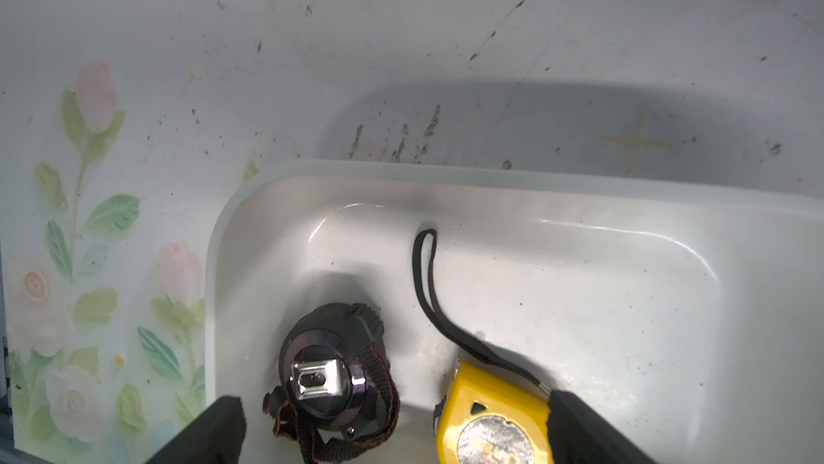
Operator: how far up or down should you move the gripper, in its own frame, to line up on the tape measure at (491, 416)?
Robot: Down 0.066 m.
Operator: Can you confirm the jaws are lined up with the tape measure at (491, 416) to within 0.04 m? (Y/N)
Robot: N.
